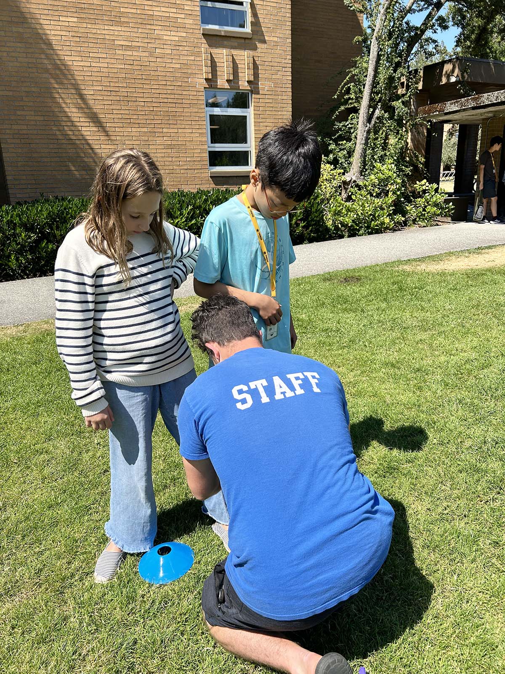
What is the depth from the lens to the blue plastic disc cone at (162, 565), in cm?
253.1
